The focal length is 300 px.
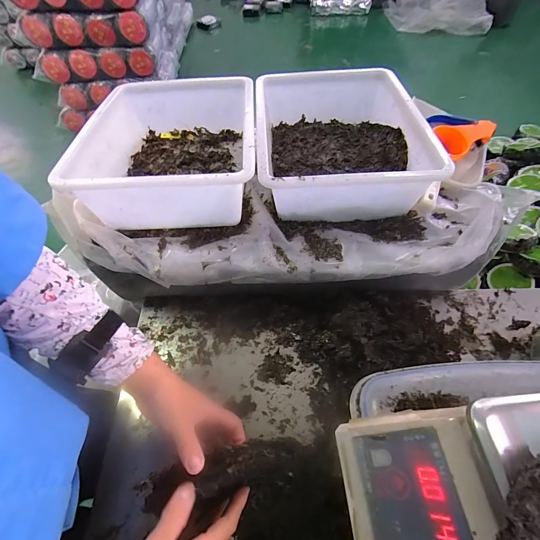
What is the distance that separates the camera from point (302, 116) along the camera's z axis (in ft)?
2.248

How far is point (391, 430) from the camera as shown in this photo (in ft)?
0.952

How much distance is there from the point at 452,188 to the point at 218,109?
0.509 meters

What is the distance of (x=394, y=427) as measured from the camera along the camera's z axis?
0.290 meters

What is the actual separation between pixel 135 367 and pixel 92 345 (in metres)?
0.050

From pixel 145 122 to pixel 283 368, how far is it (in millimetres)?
612

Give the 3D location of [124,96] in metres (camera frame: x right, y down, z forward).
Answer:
(-0.308, -0.367, 0.632)

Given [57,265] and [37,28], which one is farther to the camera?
[37,28]

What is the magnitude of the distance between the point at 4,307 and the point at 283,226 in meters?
0.371

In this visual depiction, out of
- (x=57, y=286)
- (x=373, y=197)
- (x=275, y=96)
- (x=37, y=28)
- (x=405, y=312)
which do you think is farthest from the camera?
(x=37, y=28)

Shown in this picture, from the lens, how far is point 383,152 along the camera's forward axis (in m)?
0.549

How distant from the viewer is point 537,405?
0.243 meters

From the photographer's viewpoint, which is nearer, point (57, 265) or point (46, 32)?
point (57, 265)

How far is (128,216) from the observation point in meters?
0.469

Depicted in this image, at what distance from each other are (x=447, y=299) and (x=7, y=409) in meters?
0.696

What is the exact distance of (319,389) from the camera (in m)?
0.527

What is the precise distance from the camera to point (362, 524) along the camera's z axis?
0.900 ft

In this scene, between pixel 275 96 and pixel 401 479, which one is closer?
pixel 401 479

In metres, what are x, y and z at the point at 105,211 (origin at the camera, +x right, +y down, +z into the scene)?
(-0.251, -0.090, 0.457)

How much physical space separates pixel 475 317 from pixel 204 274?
0.542 metres

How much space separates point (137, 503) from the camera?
17.66 inches

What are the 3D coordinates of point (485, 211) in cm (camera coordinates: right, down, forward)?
(35.8, -9.7, 49.6)

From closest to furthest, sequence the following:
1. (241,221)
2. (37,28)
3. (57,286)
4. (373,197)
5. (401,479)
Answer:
(401,479), (57,286), (373,197), (241,221), (37,28)
